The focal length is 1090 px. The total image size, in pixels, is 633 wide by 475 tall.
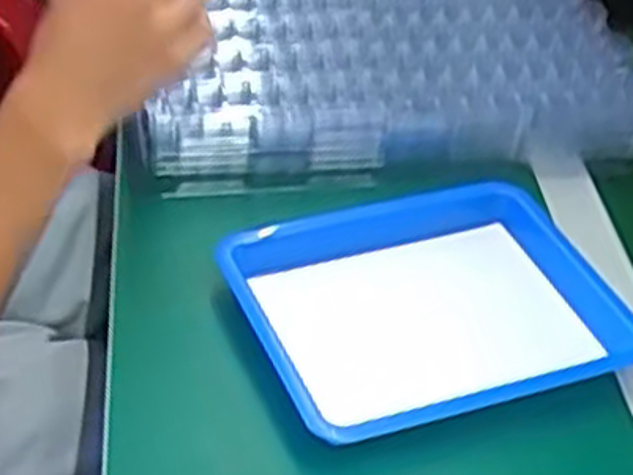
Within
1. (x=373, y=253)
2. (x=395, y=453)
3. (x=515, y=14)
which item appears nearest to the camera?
(x=395, y=453)

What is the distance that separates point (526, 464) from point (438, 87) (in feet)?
0.968

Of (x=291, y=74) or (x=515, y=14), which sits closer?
(x=291, y=74)

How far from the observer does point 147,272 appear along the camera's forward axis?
0.687 meters

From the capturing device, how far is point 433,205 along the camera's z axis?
2.323 ft

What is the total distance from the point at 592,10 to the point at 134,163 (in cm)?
38.2

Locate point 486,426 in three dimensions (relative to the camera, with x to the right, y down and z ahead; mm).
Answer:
(94, 105, 599)

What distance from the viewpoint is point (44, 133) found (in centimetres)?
60.6

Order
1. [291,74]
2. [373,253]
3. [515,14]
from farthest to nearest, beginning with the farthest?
[515,14], [291,74], [373,253]

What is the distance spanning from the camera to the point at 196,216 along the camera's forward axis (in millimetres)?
724

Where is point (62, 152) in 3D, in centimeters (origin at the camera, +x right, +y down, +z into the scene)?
(-14.2, -4.7, 60.8)

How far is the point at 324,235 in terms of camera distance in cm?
68.3

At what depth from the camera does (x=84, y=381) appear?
0.752m

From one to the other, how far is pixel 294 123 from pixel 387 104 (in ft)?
0.213

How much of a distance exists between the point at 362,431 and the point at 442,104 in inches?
10.70

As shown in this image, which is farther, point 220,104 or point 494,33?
point 494,33

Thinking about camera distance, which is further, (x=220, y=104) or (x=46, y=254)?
(x=46, y=254)

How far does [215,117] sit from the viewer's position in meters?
0.733

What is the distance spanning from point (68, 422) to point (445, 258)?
0.922ft

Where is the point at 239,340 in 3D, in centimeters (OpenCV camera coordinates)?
(-4.5, 6.0, 62.9)

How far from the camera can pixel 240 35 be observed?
81.0 cm

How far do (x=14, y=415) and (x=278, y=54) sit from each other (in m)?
0.315

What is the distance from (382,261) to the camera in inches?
27.56
